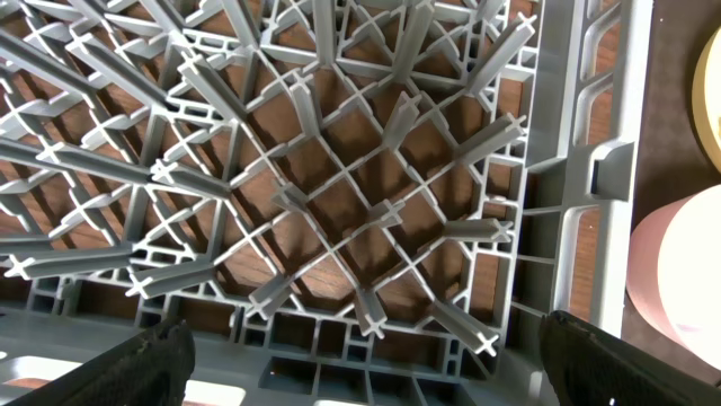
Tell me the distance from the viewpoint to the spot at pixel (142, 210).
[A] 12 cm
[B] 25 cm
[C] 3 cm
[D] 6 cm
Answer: [B] 25 cm
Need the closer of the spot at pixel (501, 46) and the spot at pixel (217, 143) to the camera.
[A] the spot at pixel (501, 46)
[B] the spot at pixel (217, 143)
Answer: [A] the spot at pixel (501, 46)
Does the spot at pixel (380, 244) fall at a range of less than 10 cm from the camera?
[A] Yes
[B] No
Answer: [B] No
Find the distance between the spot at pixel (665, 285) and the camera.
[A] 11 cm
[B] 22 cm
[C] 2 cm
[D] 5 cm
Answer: [B] 22 cm
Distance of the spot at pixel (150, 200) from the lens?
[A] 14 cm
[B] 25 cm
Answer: [B] 25 cm
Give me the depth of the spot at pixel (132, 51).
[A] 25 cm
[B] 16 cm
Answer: [A] 25 cm
